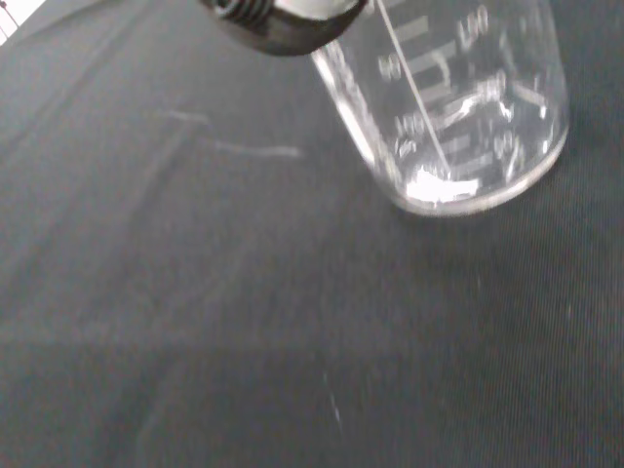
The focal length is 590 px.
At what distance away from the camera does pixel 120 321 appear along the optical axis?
23.1cm

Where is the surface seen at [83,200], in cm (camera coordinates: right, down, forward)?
(-12.1, -1.8, 31.3)

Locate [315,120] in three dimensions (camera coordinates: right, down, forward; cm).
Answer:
(0.0, -5.0, 25.9)

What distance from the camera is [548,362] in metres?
0.143

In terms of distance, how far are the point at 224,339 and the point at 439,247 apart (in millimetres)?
77

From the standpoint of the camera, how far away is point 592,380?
0.443 ft

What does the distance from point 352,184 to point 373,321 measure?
63 millimetres

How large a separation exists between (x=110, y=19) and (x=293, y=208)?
1.243 feet

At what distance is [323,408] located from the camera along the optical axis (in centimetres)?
16.3

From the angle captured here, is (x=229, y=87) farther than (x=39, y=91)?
No

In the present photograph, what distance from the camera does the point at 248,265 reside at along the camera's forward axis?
217 millimetres

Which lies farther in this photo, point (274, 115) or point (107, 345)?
point (274, 115)

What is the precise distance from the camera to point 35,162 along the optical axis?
0.379 metres

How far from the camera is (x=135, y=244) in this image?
0.262m

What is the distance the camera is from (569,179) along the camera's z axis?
0.174m

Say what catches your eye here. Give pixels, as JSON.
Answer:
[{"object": "beaker", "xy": [457, 116]}]

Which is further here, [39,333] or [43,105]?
[43,105]

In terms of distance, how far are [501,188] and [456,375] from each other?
63 millimetres
